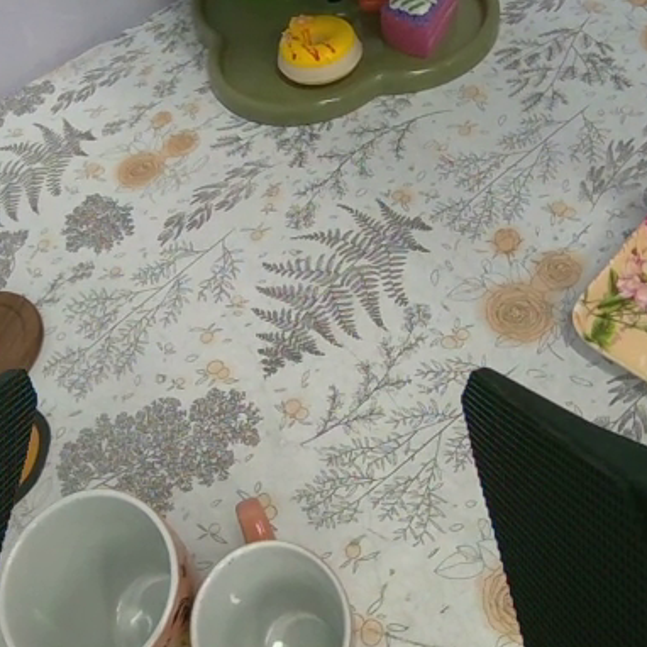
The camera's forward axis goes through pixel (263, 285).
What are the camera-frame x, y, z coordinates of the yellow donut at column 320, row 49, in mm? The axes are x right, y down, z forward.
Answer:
(46, -189, 582)
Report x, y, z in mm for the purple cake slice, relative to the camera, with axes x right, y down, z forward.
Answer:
(121, -214, 576)
